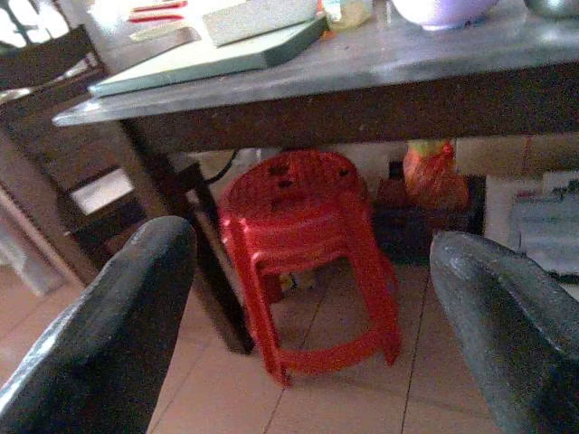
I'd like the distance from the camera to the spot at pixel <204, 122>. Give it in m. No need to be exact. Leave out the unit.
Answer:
0.52
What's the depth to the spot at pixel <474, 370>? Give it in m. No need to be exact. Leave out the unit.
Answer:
0.08
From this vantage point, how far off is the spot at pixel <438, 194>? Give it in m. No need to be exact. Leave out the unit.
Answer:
0.98
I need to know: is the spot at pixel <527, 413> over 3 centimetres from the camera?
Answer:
Yes.
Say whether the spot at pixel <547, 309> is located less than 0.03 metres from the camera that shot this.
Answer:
No.
